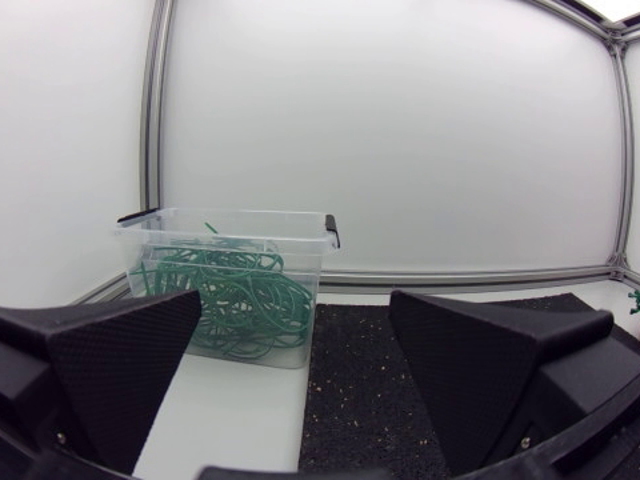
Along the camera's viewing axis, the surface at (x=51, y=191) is 0.31 m out.
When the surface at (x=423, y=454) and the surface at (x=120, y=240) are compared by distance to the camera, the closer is the surface at (x=423, y=454).
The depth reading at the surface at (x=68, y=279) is 0.36 m.
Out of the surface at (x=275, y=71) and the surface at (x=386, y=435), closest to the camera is the surface at (x=386, y=435).
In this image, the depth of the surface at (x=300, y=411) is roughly 0.29 m.
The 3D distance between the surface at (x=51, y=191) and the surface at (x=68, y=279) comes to 0.14 m.
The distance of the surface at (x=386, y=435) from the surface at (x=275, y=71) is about 0.64 m.
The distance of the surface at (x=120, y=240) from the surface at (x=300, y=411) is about 0.29 m.
